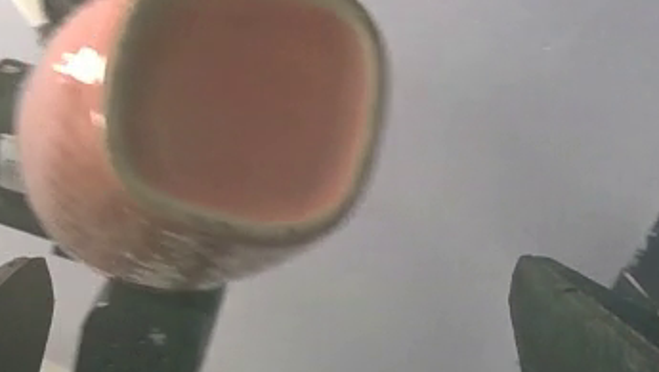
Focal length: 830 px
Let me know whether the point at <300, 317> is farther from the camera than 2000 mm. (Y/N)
N

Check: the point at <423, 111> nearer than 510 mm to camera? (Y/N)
N

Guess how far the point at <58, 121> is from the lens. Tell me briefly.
I'd estimate 127 mm.

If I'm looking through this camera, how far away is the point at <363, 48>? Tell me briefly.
Around 125 mm.

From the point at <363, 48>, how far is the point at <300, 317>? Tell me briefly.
Close to 649 mm.

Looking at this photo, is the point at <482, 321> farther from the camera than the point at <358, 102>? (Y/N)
Y

